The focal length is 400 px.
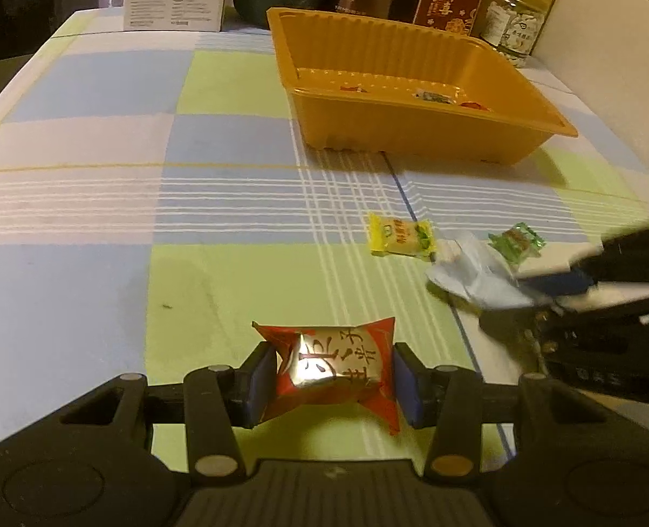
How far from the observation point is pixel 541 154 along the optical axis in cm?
38.8

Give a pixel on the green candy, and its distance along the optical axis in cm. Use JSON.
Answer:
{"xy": [516, 242], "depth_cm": 26.2}

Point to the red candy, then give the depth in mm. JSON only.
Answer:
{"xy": [332, 368], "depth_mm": 136}

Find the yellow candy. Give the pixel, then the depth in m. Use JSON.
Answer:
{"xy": [402, 234], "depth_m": 0.253}

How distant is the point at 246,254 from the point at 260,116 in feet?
0.506

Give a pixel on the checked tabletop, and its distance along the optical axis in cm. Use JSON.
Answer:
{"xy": [130, 182], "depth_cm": 24.8}

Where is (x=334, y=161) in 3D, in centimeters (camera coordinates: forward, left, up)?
(30.4, -0.8, 7.9)

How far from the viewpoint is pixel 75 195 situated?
23.1cm

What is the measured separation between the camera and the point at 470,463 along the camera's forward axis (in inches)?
2.40

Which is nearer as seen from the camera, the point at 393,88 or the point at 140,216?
the point at 140,216

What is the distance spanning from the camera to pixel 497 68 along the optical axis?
389 mm

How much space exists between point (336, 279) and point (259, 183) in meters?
0.092

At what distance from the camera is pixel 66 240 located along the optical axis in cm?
20.8

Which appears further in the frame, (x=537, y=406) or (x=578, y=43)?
(x=578, y=43)

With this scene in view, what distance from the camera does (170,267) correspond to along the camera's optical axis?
213 mm

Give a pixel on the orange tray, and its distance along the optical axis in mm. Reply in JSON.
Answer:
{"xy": [453, 138], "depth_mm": 306}

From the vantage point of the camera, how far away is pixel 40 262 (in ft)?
0.636

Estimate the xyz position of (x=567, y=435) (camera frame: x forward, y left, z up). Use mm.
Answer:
(61, -46, -33)

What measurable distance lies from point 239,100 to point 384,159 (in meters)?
0.141

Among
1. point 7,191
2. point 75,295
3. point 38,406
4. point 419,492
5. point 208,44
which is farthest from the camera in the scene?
point 208,44

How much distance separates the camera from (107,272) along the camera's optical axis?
20.2cm

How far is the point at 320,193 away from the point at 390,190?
57 mm
